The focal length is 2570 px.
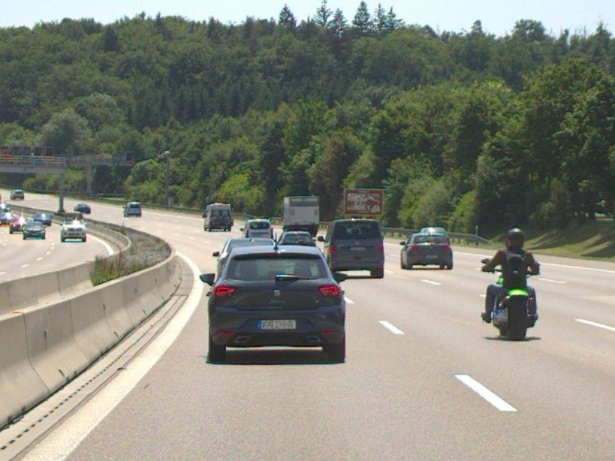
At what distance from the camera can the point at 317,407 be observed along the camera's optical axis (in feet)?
74.9

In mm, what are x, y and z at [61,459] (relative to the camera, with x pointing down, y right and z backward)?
(1543, -1668, -17407)

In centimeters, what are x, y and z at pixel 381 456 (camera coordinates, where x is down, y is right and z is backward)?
(155, 51, -1774)

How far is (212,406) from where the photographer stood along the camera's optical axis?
23.1 m

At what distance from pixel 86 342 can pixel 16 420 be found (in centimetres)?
881

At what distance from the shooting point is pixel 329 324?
1168 inches

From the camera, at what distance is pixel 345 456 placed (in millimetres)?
17692

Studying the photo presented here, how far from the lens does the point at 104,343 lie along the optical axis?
30.6 m

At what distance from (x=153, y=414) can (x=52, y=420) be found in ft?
3.66

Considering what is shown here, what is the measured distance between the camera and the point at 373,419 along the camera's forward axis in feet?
69.4

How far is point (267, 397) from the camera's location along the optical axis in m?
24.2

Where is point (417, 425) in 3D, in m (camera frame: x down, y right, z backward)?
(1.56, 0.88, -20.66)

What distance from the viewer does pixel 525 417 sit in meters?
21.6

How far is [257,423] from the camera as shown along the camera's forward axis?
68.4 ft

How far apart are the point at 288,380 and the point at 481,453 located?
917 centimetres
